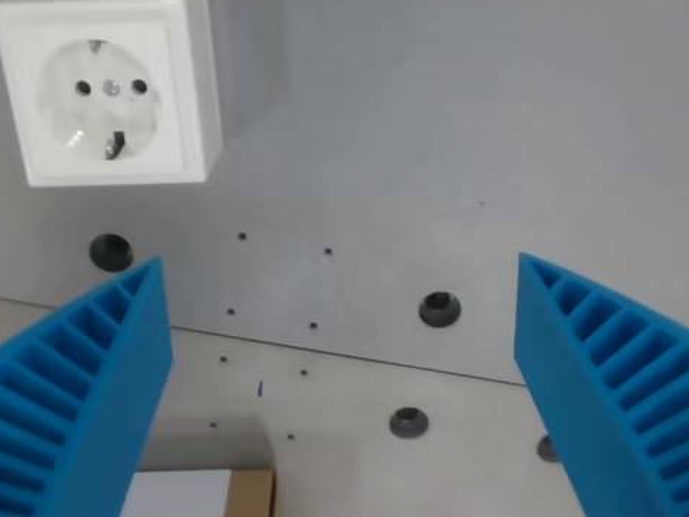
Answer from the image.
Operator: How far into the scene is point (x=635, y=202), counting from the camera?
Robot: 357 mm
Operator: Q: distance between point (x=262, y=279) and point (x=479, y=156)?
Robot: 104 mm
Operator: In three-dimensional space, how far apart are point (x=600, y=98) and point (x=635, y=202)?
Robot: 47 mm
